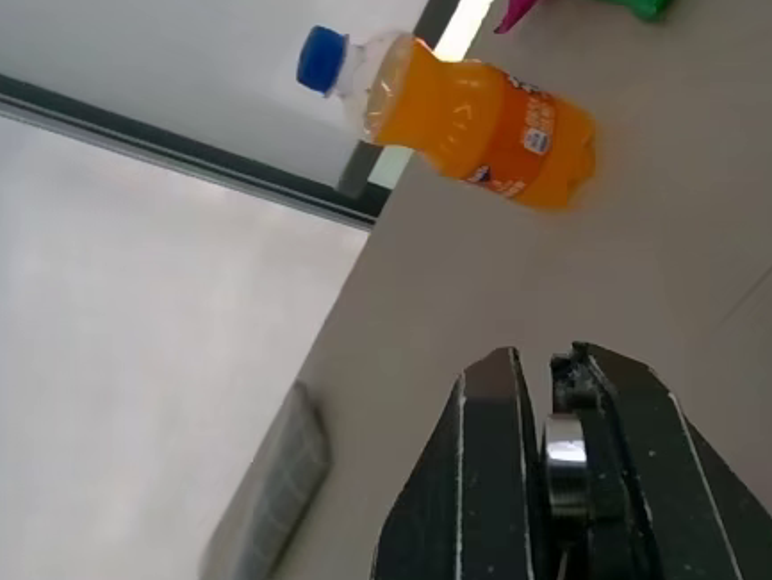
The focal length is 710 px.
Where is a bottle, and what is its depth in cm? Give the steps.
Location: (494, 132)
Edge pixels: (302, 54), (590, 170)
Size in the image = √((590 - 302)² + (170 - 54)²) = 310 px
Real size ≈ 16.3 cm
Depth = focal length · real size / size in the image = 710 · 16.3 / 310 = 37.3 cm
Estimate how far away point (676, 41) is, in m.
0.36
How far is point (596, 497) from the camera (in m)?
0.07
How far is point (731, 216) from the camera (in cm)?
29.4
